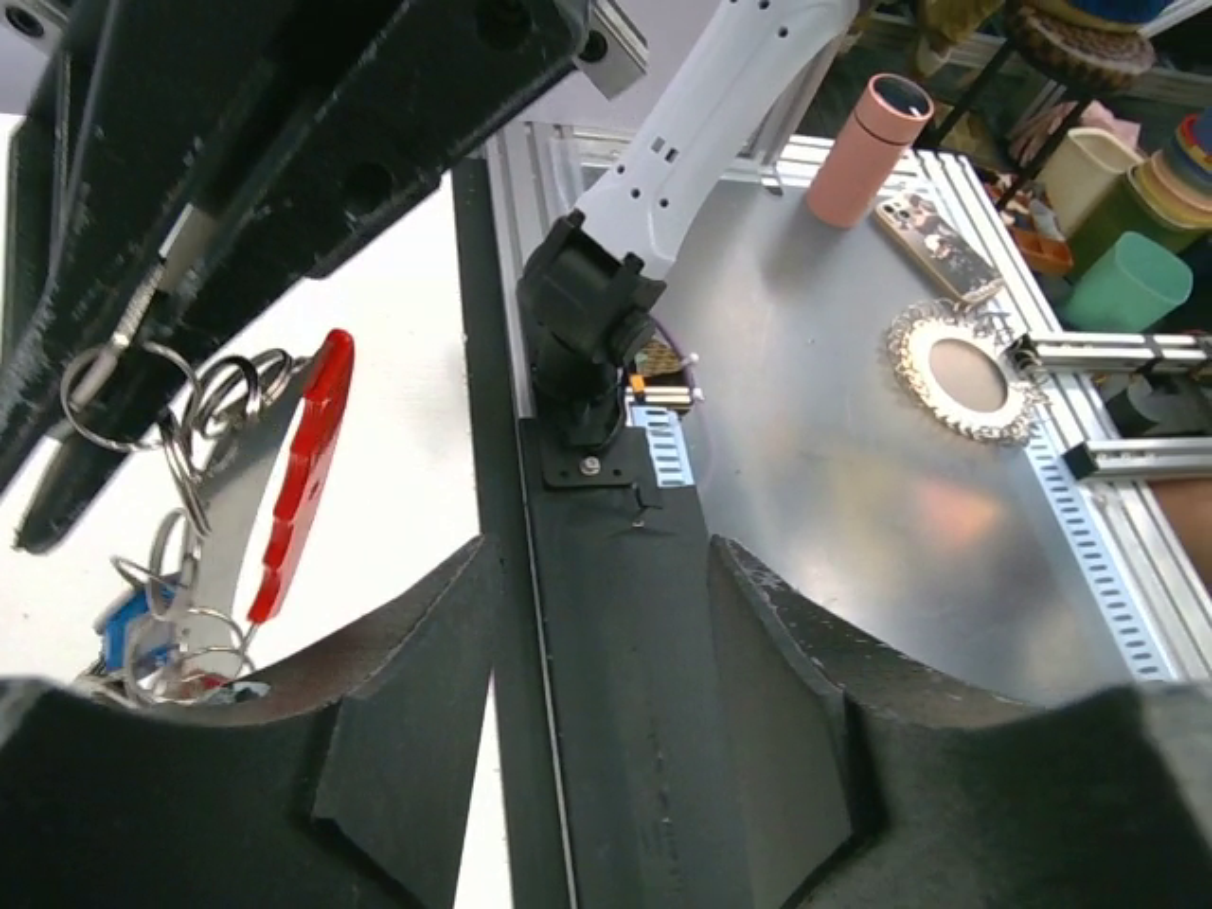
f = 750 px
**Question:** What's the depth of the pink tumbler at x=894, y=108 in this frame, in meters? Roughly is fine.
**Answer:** About 0.69 meters.

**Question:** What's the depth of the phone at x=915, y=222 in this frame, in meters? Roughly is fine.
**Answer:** About 0.79 meters.

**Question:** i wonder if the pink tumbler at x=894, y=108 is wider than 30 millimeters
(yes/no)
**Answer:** Yes.

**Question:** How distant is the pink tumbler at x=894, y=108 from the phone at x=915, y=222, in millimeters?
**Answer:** About 137 millimeters.

